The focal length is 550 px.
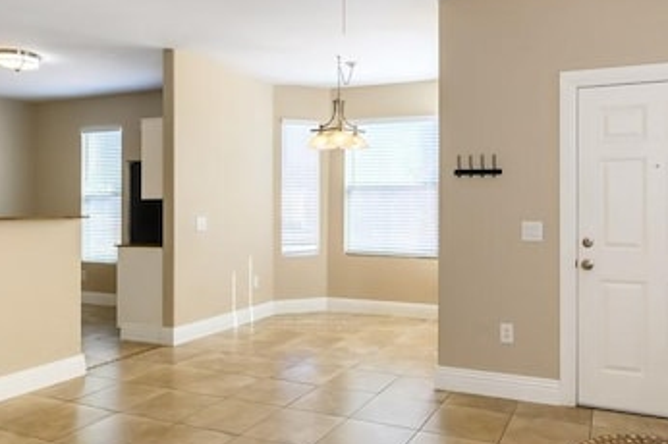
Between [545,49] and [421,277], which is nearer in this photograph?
[545,49]

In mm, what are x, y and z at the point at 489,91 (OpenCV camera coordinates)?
(1090, -909, 3705)

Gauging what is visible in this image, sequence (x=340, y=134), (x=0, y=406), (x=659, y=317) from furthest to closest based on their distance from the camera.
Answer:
(x=340, y=134) > (x=0, y=406) > (x=659, y=317)

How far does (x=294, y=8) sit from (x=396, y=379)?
114 inches

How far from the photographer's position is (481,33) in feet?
12.2

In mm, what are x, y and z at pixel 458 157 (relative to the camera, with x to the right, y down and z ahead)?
(897, -464, 3828)

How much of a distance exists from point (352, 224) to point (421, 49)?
95.9 inches

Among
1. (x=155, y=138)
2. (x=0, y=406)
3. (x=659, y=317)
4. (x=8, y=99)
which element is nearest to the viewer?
(x=659, y=317)

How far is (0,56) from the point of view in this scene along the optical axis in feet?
17.6

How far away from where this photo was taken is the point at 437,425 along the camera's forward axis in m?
3.29

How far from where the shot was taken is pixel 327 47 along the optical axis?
5.05m

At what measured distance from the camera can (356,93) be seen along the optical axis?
21.8 ft

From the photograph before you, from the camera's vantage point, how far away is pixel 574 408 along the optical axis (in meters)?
3.48

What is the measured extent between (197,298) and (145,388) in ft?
5.10

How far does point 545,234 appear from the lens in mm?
3566

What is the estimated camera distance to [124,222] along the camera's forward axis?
7.44m

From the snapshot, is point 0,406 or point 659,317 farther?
point 0,406

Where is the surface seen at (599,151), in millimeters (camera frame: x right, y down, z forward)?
(1720, -456, 3394)

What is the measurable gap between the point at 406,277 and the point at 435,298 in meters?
0.42

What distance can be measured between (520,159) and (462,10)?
1138mm

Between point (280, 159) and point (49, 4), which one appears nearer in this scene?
point (49, 4)

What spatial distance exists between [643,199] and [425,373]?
2047 millimetres

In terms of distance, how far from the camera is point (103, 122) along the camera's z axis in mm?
7617
